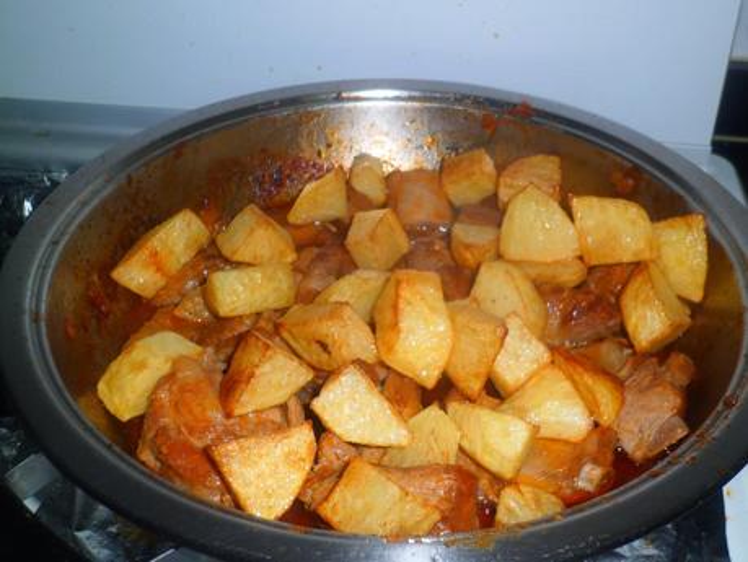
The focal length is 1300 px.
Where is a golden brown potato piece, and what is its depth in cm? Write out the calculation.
Pixel: (375, 505)
Edges: (330, 494), (437, 520)
Apparent size = √((437 − 330)² + (520 − 494)²) = 110 px
Physical size ≈ 4.3 cm
Distance from the camera = focal length × physical size / apparent size = 1300 × 4.3 / 110 = 50.8 cm
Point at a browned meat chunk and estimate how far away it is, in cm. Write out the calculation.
Pixel: (191, 429)
Edges: (188, 359), (194, 494)
Apparent size = √((194 − 188)² + (494 − 359)²) = 135 px
Physical size ≈ 5.7 cm
Distance from the camera = focal length × physical size / apparent size = 1300 × 5.7 / 135 = 54.9 cm
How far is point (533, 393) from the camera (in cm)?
55.8
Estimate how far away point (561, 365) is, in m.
0.568
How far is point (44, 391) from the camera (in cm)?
49.9
